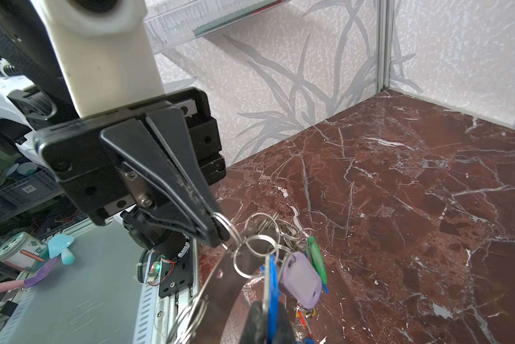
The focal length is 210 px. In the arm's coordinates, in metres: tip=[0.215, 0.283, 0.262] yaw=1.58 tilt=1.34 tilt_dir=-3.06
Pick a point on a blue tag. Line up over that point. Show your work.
Blue tag: pixel (273, 283)
Where the gripper would land: below the picture
Error right in the picture ~ 0.008 m
Error up in the picture ~ 0.005 m
Picture right, in the arm's axes = (cos(yaw), sin(yaw)) = (cos(1.58), sin(1.58)) = (-0.009, 1.000)
Picture up, in the arm's axes = (-sin(yaw), cos(yaw)) = (-1.000, -0.009)
Move = error right * picture right + error up * picture up = 0.008 * (-0.009, 1.000) + 0.005 * (-1.000, -0.009) = (-0.005, 0.008) m
Goal = tip + move = (0.215, 0.283) + (-0.005, 0.008) = (0.210, 0.291) m
Length of the move = sqrt((-0.005)**2 + 0.008**2) = 0.009 m
Lined up before the move (within 0.02 m)? 0.009 < 0.02, so yes
